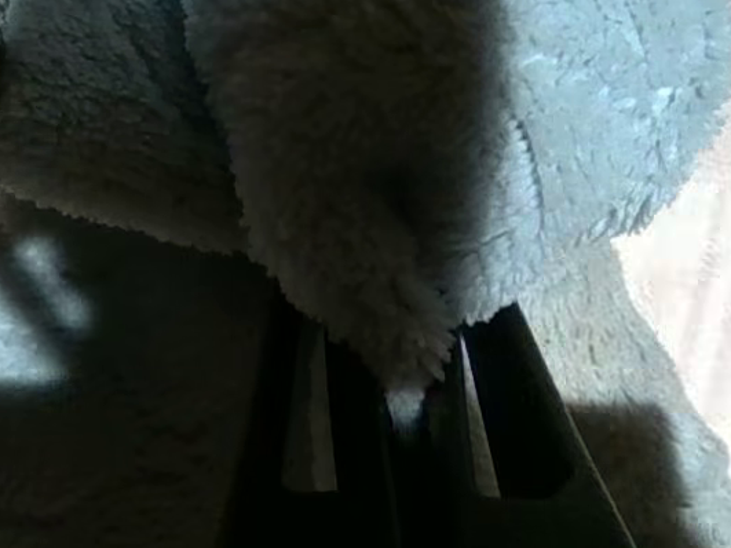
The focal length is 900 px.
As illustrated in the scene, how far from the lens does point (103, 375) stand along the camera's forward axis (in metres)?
0.142

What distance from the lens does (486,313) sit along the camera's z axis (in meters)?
0.106

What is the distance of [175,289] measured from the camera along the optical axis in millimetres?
142

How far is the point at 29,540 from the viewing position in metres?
0.139

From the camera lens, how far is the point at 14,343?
141 mm

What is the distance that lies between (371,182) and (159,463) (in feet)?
0.209

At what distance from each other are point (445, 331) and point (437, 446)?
16 mm

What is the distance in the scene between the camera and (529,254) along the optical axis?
106 millimetres

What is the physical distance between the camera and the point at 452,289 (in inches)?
4.15

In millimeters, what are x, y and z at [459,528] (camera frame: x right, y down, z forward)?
(8, 23, 82)

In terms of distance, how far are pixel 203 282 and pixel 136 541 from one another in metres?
0.042

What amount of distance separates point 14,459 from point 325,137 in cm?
7.8

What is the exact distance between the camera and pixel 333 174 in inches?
4.11

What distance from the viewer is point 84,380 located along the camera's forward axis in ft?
0.465

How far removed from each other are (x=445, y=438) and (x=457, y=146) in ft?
0.109

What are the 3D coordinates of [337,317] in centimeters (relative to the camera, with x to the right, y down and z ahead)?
(-0.3, 0.5, 10.2)

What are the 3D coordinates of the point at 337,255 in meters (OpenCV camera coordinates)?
(-0.003, -0.002, 0.103)
